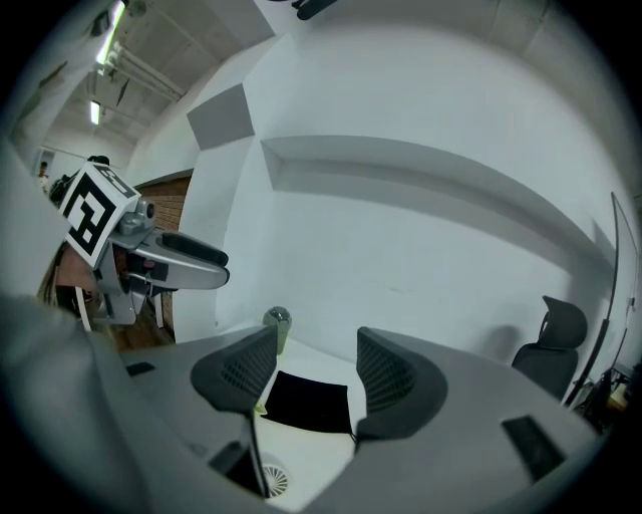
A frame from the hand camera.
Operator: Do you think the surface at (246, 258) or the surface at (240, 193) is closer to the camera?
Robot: The surface at (240, 193)
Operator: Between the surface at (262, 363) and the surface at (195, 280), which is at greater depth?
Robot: The surface at (195, 280)
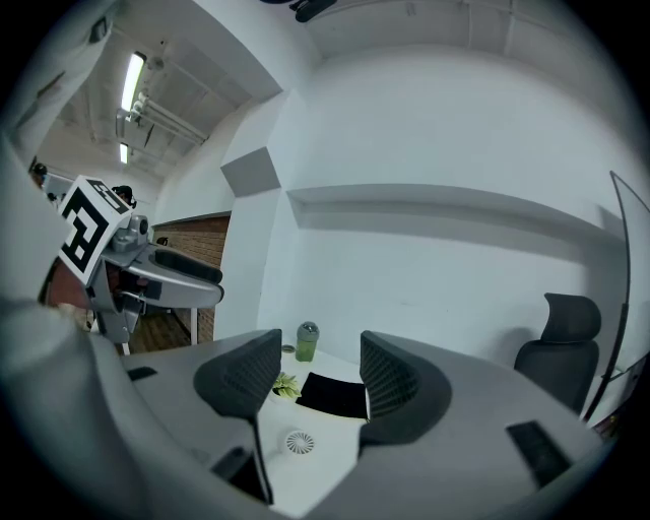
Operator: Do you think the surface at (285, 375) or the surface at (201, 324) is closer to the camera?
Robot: The surface at (285, 375)
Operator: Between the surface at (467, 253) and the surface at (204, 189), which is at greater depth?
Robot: The surface at (204, 189)
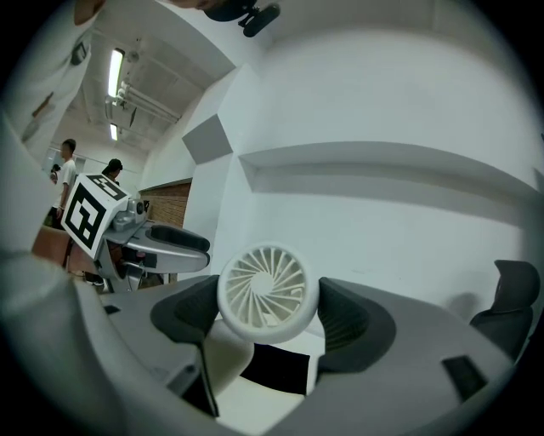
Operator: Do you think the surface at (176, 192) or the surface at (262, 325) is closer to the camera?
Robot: The surface at (262, 325)
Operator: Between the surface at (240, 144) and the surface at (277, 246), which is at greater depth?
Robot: The surface at (240, 144)
